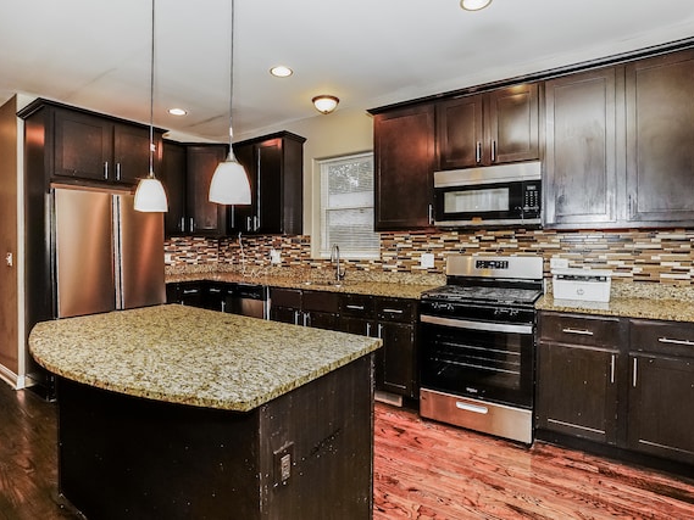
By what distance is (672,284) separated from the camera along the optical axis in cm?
260

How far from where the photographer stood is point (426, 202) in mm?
3231

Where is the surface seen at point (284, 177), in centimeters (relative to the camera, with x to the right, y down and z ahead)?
(-64, -86, 425)

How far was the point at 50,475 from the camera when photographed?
2.31 m

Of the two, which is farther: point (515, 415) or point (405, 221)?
point (405, 221)

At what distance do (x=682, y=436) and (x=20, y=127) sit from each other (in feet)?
17.7

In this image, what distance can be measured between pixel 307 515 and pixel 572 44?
322cm

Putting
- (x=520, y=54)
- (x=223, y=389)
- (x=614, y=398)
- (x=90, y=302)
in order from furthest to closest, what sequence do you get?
(x=90, y=302), (x=520, y=54), (x=614, y=398), (x=223, y=389)

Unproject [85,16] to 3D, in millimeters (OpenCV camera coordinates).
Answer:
(-1555, -1455, 2478)

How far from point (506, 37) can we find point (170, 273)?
13.6ft

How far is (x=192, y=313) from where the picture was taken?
2.34 metres

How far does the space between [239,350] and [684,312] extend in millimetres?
2365

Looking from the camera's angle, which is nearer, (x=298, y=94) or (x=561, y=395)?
(x=561, y=395)

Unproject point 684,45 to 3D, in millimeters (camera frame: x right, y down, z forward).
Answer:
(1956, -1242, 2304)

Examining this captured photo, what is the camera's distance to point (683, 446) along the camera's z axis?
2.14 m

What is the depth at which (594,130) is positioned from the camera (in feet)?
8.43

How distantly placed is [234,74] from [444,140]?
1757mm

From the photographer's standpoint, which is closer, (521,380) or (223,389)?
(223,389)

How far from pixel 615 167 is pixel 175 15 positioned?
112 inches

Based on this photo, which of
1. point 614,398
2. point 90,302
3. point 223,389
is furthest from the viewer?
point 90,302

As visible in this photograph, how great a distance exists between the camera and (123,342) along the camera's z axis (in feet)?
5.41

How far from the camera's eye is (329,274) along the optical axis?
428cm

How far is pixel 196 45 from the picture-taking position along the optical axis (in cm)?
283
